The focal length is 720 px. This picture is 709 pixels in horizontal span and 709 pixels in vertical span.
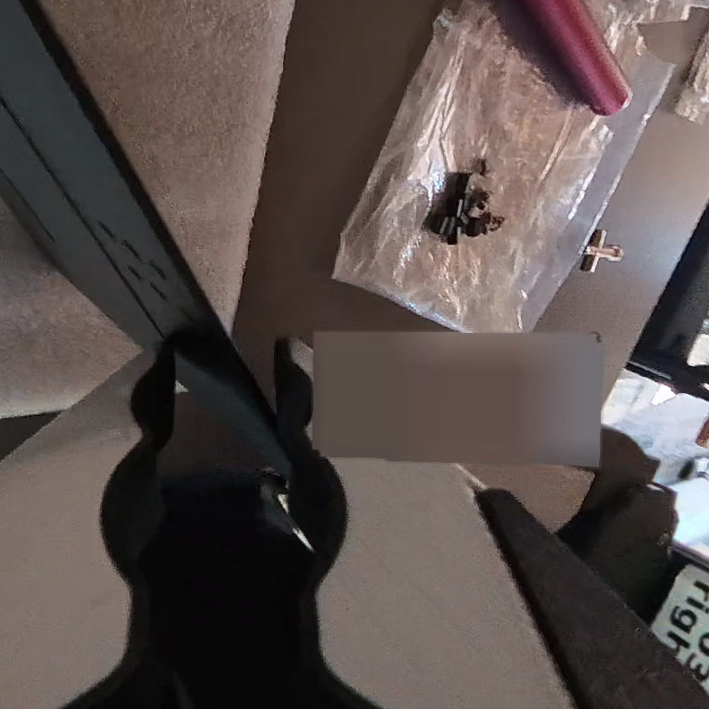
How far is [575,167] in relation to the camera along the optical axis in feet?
1.430

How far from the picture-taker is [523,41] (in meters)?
0.357

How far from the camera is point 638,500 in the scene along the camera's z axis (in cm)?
23.4

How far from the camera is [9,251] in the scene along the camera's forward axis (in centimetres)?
21.3

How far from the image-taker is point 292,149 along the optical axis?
283 millimetres

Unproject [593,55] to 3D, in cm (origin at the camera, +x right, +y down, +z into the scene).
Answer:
(10.3, -13.4, 37.0)

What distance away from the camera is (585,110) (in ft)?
1.373

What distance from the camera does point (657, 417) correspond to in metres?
4.373

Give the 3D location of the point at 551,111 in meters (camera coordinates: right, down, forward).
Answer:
(0.092, -0.119, 0.396)

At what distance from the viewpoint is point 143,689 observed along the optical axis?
68 millimetres

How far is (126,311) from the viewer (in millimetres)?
176
